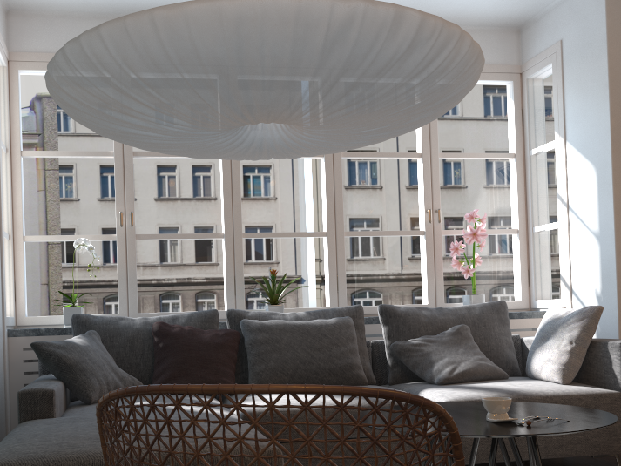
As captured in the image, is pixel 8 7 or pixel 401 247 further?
pixel 401 247

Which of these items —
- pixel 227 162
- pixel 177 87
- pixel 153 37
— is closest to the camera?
pixel 153 37

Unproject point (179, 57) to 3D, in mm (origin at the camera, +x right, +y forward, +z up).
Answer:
(-353, 2111, 470)

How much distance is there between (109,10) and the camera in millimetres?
4925

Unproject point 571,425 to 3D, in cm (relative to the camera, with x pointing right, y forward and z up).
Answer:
(78, 231, -57)

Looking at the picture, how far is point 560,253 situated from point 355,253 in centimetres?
5044

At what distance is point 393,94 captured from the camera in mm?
2391

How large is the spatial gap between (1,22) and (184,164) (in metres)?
56.4

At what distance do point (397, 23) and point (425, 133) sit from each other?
3317 millimetres

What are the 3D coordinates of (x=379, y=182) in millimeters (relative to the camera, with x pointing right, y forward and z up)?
(4842, 55773, 3528)

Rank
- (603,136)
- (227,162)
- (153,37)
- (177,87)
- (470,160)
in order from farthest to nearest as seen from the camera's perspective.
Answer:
(470,160), (227,162), (603,136), (177,87), (153,37)

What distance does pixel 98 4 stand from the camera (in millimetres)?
4828

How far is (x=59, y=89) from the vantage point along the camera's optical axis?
2.45 m

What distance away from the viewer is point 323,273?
5576cm

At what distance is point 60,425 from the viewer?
283 cm

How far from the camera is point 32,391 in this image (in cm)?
314

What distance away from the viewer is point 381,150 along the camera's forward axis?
55946mm

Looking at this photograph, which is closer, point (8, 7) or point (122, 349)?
point (122, 349)

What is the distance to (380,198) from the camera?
5561 centimetres

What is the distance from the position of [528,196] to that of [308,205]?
78.1ft

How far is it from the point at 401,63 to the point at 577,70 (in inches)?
122

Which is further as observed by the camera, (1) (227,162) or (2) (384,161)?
(2) (384,161)

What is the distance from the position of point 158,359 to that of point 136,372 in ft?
0.45
